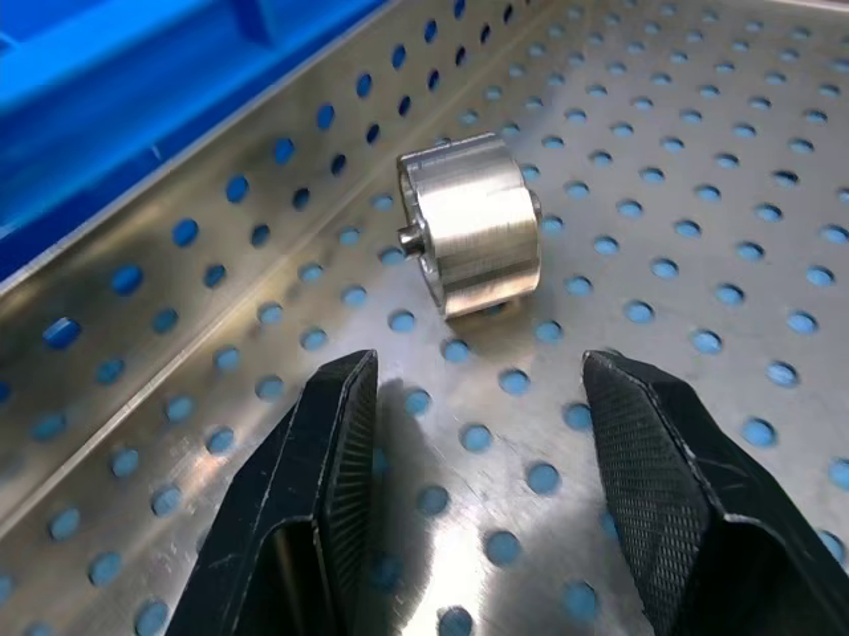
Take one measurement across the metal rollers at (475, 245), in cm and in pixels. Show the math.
True size ≈ 3.6 cm
Edges: (446, 144), (494, 306)
Size in the image = √((494 − 446)² + (306 − 144)²) = 169 px
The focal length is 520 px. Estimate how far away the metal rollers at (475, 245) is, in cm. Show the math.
Distance from the camera = focal length × true size / size in the image = 520 × 3.6 / 169 = 11.1 cm
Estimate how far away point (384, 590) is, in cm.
8.9
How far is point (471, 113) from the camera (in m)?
0.161
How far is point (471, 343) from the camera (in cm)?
11.6
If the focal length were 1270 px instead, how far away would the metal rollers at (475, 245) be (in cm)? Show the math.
Distance from the camera = focal length × true size / size in the image = 1270 × 3.6 / 169 = 27.1 cm
